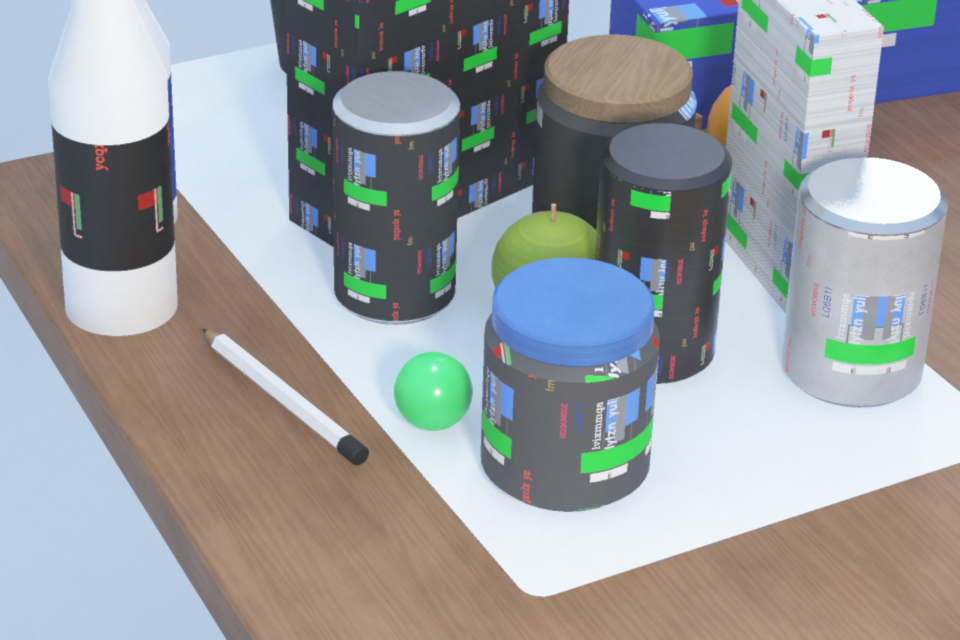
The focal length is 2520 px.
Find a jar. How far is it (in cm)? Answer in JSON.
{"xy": [569, 384], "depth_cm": 116.9}
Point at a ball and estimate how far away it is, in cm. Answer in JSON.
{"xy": [433, 391], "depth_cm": 124.4}
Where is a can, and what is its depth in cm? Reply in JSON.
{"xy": [395, 196], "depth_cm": 130.4}
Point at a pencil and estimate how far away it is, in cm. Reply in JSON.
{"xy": [289, 398], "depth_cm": 127.4}
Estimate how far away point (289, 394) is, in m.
1.276
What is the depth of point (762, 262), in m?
1.387
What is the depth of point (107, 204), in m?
1.292
